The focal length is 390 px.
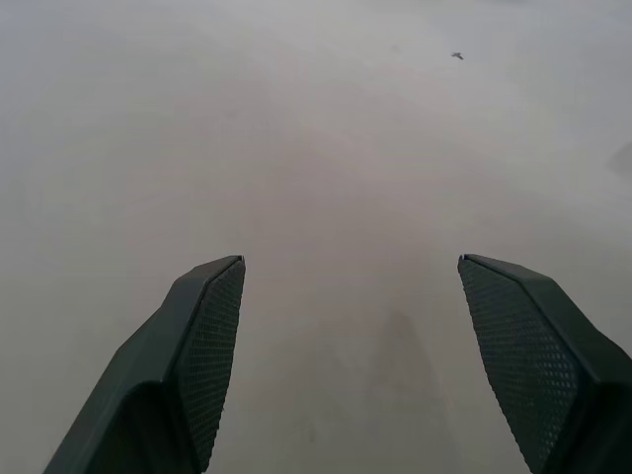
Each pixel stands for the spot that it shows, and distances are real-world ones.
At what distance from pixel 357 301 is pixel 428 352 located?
0.025 metres

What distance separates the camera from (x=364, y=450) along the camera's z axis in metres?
0.092

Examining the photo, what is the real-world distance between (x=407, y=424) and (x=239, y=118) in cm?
14.9

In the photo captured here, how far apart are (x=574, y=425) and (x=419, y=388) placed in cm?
4.9

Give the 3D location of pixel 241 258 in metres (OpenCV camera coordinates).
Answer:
(-0.021, 0.005, 0.104)

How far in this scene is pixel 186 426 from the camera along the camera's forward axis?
61 mm

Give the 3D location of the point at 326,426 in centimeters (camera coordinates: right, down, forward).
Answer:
(0.2, 4.7, 9.6)

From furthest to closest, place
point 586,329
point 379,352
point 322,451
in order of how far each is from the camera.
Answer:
point 379,352 → point 322,451 → point 586,329

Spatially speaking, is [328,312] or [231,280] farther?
[328,312]

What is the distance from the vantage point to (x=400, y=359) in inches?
4.38

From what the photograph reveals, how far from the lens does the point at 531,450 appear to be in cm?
6.8

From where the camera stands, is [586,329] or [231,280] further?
[231,280]

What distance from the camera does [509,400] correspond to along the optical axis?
7.6 cm

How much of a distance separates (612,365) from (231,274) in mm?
73

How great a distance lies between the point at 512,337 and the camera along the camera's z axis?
0.075 m

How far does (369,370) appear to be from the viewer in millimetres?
109

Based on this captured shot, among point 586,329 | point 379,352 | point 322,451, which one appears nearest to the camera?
point 586,329

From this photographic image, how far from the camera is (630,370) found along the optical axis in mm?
56

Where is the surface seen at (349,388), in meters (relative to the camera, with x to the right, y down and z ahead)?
(0.008, 0.041, 0.105)

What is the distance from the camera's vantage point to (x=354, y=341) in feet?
0.375

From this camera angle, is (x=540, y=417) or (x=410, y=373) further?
(x=410, y=373)

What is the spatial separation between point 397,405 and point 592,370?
0.055 m
